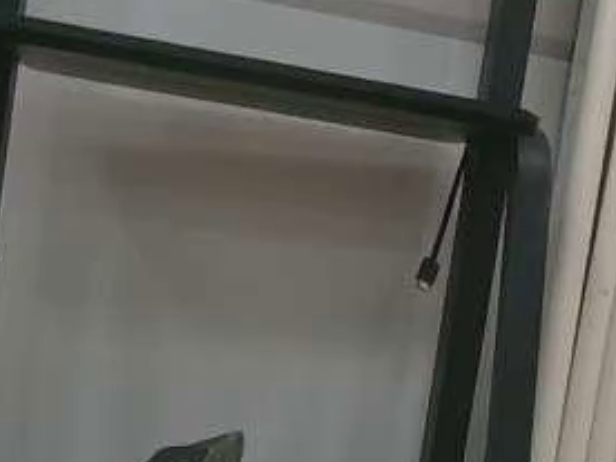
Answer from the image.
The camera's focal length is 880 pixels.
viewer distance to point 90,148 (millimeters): 1012
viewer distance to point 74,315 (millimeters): 1025
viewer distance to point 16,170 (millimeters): 1005
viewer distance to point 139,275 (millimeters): 1029
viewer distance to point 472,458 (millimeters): 1047
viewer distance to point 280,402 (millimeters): 1058
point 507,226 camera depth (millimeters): 824
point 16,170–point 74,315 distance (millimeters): 173
